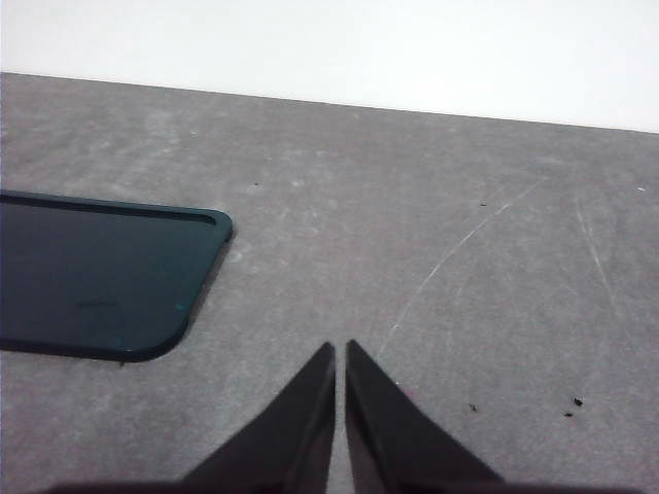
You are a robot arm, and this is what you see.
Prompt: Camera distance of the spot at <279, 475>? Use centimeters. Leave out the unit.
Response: 6.7

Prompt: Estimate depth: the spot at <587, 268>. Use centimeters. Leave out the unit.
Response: 37.8

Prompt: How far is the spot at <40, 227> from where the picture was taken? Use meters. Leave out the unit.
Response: 0.359

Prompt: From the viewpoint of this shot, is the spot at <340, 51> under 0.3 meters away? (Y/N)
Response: N

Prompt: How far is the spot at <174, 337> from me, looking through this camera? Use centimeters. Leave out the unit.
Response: 27.4

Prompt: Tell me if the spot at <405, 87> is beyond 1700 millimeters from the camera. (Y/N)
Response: N

